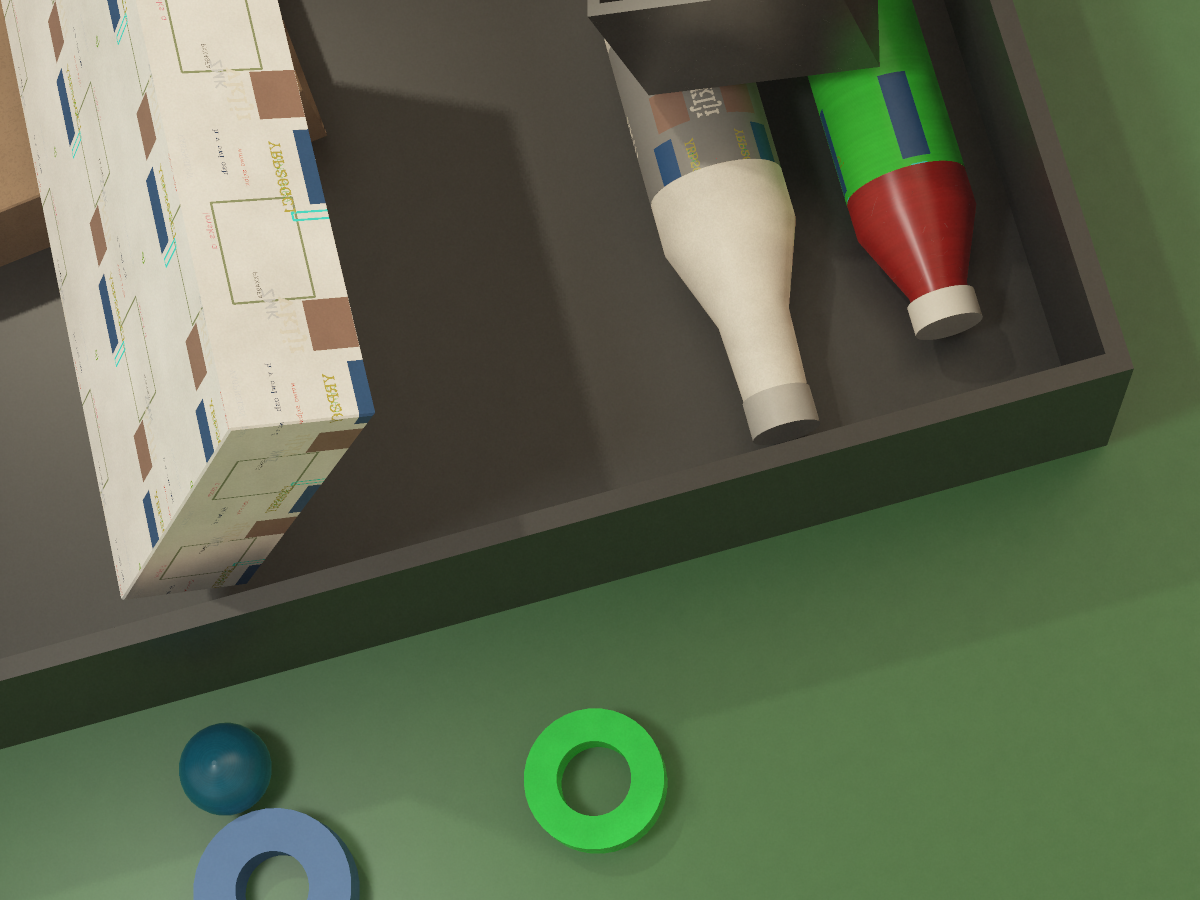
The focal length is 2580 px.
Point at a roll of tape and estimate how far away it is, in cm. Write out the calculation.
Location: (573, 742)
Endpoints: (595, 709), (595, 853)
Size in pixels = 853 − 709 = 144 px
True size ≈ 6.1 cm
Distance from the camera = focal length × true size ÷ size in pixels = 2580 × 6.1 ÷ 144 = 109.3 cm
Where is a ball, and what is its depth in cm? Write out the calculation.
Location: (225, 769)
Endpoints: (179, 769), (271, 769)
Size in pixels = 271 − 179 = 92 px
True size ≈ 3.9 cm
Distance from the camera = focal length × true size ÷ size in pixels = 2580 × 3.9 ÷ 92 = 109.4 cm
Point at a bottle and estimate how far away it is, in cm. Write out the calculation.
Location: (904, 173)
Endpoints: (869, 68), (952, 334)
Size in pixels = √((952 − 869)² + (334 − 68)²) = 279 px
True size ≈ 12.2 cm
Distance from the camera = focal length × true size ÷ size in pixels = 2580 × 12.2 ÷ 279 = 112.8 cm
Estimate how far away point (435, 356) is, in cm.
116.8
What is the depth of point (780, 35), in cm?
106.3
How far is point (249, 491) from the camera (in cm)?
96.9
